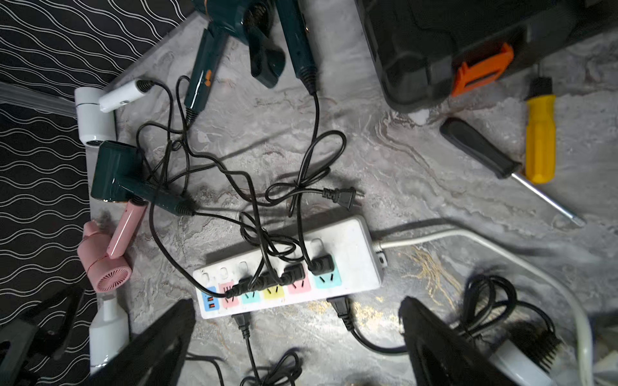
> Which gripper side, left or right, should face away from the black plug located at (340, 302) for a sideways push, as the camera sees it?
left
> If this photo were rotated 90 degrees counterclockwise, would the black case located at (423, 35) end up nearer the bottom or top?
top
